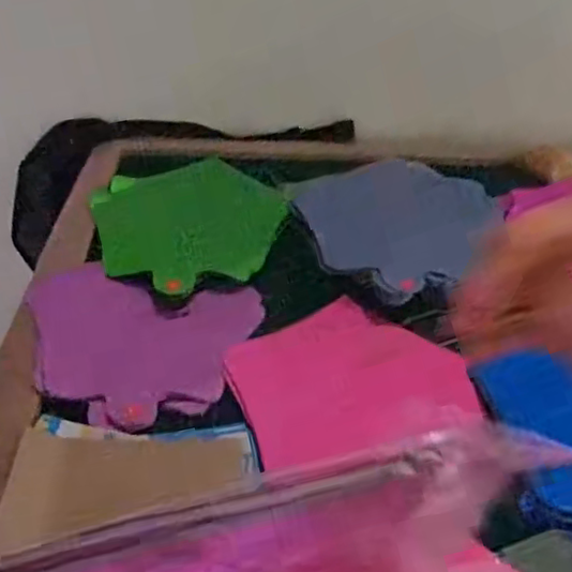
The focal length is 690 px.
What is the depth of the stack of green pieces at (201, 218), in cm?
81.6
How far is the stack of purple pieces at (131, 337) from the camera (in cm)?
67.0
